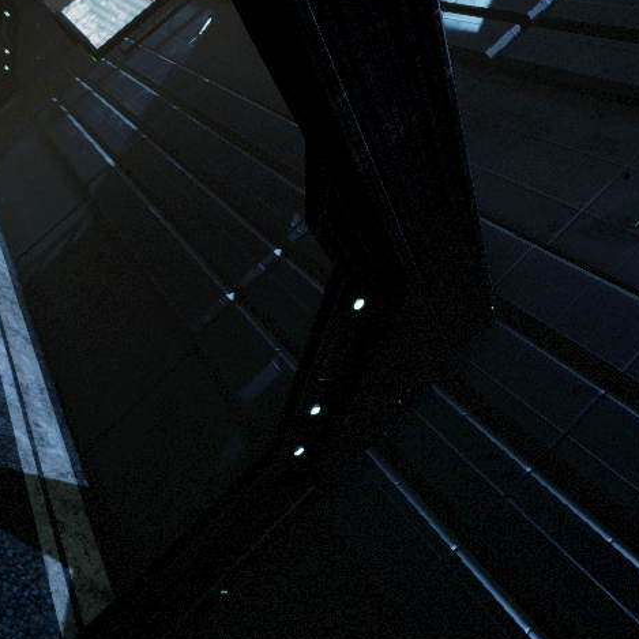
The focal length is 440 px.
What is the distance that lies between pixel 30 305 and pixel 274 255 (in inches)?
218

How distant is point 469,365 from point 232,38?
36.1ft

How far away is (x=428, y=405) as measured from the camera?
420 centimetres

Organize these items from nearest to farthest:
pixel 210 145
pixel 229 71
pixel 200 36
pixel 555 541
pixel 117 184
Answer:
pixel 555 541 → pixel 210 145 → pixel 117 184 → pixel 229 71 → pixel 200 36

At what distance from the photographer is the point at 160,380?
21.1 feet

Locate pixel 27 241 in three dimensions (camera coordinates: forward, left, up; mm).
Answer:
(10514, 6396, 1653)

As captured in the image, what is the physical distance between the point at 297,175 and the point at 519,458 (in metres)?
5.42

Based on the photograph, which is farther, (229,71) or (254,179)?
(229,71)

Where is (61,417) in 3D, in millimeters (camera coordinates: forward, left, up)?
(6795, 3788, -1497)

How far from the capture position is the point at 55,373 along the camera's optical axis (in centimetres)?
752

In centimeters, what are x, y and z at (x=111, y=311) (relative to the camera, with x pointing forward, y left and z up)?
(776, 347, 9)

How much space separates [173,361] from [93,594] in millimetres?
2936

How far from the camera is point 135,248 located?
803cm

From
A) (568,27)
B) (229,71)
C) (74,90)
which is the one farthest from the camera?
(74,90)

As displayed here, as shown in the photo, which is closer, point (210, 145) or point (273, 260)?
point (273, 260)

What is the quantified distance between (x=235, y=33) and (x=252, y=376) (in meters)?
10.1

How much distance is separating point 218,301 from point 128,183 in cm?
463

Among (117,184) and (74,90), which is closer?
(117,184)

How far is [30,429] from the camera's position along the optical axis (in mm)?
6009

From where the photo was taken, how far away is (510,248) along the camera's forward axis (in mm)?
4719

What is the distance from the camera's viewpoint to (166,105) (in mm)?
10602

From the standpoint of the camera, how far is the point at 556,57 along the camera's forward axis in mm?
5968

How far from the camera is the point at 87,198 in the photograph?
1044 cm
